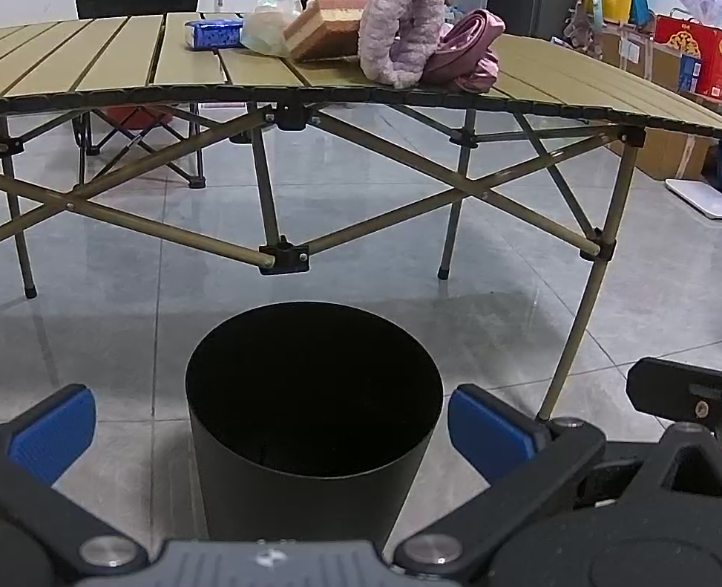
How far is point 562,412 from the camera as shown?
2.786 ft

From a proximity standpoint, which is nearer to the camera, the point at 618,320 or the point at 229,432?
the point at 229,432

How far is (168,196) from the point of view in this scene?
51.55 inches

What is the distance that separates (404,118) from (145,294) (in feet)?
4.78

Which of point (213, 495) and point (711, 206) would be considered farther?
point (711, 206)

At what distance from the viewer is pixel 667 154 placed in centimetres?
191.1

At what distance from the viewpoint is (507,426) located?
0.378 feet

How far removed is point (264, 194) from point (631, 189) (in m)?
1.65

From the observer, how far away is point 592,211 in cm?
156.8

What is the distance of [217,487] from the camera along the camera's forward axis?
0.42 metres

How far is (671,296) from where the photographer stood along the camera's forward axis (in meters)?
1.21

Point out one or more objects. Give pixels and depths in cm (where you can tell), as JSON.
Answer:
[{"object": "folding tabletop", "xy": [97, 69]}, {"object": "crumpled clear bag", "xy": [273, 21]}, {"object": "crossed leg braces", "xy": [177, 232], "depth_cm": 48.4}, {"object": "tan sponge block", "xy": [326, 24], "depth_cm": 41.3}, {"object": "black bin", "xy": [312, 426], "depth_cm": 62.1}, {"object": "blue tissue pack", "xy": [213, 32], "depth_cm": 49.2}]

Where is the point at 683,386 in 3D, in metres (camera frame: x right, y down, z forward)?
(0.110, 0.032, 0.163)

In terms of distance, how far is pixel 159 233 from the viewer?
1.560 ft

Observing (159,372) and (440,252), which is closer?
(159,372)

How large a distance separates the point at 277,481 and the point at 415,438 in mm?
171

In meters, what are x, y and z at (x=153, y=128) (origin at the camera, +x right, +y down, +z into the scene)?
(-0.673, -0.541, 1.677)

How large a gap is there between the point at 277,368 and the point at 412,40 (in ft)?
1.13
